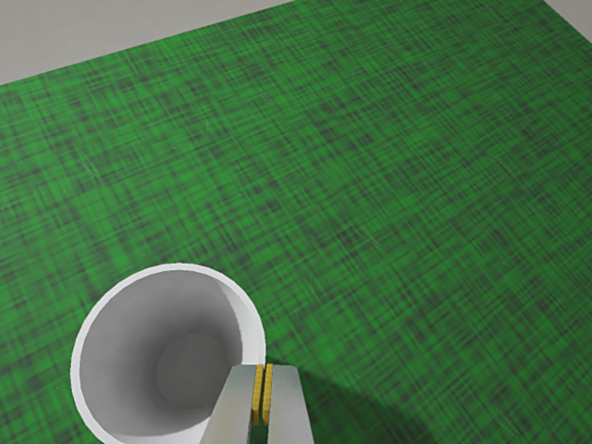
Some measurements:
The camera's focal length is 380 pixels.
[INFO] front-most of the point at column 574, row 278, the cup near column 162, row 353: cup near column 162, row 353
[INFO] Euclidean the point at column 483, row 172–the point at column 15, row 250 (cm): 40
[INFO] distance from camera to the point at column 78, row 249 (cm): 28
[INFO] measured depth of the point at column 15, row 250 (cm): 27
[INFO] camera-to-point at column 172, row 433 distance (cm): 17
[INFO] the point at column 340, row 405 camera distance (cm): 27
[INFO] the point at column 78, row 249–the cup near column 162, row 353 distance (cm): 10
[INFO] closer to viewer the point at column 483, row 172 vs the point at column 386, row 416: point at column 386, row 416
